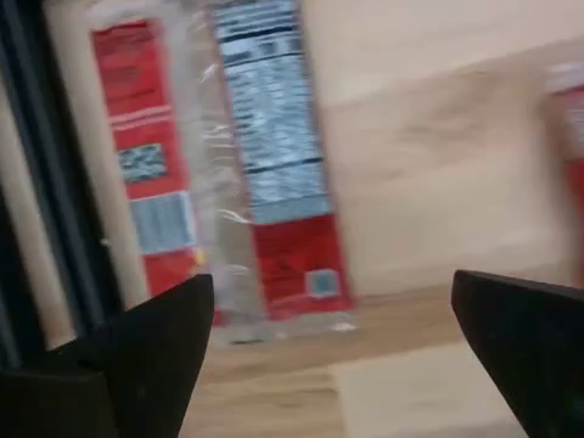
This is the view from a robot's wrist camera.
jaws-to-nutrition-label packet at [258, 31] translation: 2.8 centimeters left, 7.7 centimeters up and 10.5 centimeters forward
